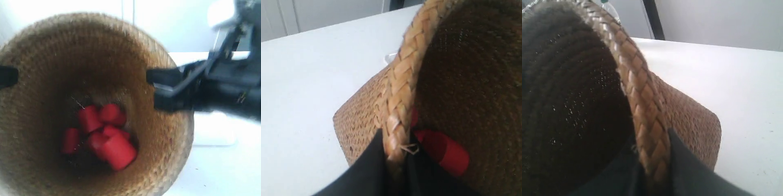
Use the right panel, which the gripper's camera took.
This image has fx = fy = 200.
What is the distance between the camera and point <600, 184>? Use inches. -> 2.5in
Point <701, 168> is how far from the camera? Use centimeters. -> 7.6cm
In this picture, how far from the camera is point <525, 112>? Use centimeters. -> 17.4cm
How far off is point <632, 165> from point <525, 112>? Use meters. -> 0.143m
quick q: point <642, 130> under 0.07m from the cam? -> no
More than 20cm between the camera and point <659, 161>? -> no
